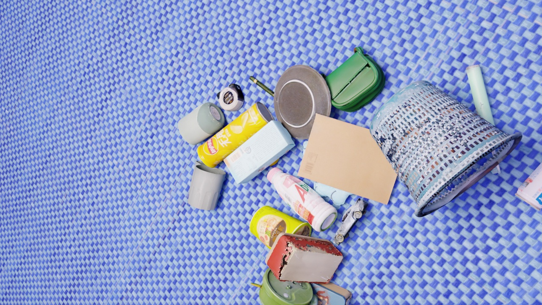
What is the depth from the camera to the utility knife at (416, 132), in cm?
84.2
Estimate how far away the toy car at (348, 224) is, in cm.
88.7
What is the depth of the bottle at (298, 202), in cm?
93.0
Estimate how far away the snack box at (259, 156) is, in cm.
96.0
